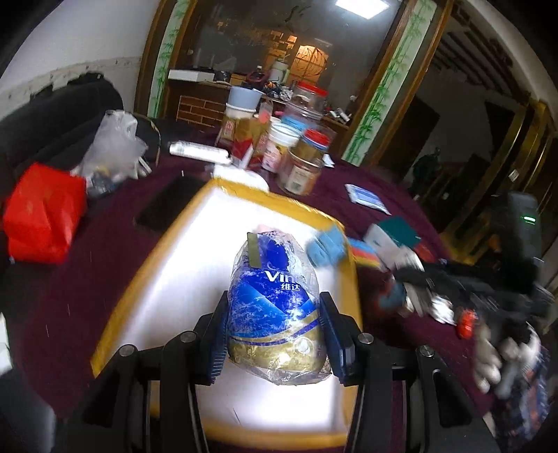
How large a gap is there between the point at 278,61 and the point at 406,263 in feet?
4.710

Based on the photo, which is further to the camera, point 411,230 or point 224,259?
point 411,230

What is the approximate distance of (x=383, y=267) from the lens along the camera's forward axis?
0.364 metres

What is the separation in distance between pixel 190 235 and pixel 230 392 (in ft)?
0.629

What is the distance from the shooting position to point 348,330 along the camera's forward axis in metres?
0.082

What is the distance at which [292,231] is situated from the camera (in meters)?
0.334

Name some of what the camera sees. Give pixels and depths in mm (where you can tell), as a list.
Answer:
- red bag (42, 216)
- blue cloth (326, 249): 299 mm

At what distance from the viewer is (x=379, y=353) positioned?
6.4cm

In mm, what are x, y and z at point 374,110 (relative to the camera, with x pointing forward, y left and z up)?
(1139, -664, 880)

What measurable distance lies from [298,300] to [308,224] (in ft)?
0.875

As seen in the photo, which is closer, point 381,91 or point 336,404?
point 336,404

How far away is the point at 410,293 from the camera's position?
0.554 ft

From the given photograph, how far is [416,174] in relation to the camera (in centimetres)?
271.6

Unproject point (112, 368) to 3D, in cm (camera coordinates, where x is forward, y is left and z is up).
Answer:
(5.1, 6.1, -4.7)

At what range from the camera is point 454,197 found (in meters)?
2.460

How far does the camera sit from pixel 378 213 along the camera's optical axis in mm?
546

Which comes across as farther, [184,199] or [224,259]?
[184,199]

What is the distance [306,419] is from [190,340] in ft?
0.556
